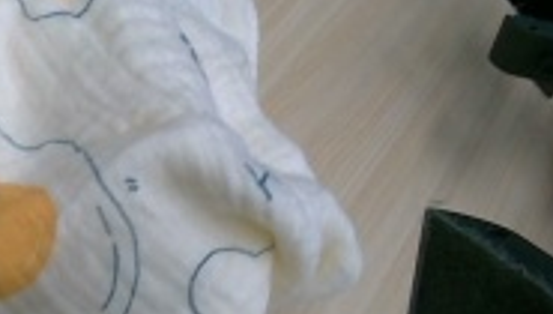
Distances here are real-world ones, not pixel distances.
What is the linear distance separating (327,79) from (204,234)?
147 millimetres

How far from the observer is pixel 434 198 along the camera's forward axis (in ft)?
0.967

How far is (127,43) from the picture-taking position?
6.45 inches

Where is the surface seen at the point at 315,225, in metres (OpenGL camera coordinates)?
(0.009, -0.017, -0.165)

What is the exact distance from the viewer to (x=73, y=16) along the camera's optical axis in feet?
0.558

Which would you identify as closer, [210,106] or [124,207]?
[124,207]

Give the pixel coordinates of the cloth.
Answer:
[94,121]

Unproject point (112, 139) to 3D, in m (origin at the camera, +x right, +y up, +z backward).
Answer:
(-0.038, 0.004, -0.147)

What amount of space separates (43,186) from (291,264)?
0.064 metres

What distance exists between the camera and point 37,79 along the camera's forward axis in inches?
6.38

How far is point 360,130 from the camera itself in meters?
0.284

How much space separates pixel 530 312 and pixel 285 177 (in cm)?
9.1

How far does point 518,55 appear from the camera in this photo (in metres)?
0.294

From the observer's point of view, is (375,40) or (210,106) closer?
(210,106)

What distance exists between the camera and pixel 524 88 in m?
0.391

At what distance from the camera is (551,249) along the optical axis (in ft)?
1.105

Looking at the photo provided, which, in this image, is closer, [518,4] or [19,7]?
[19,7]

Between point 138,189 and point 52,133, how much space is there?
33mm
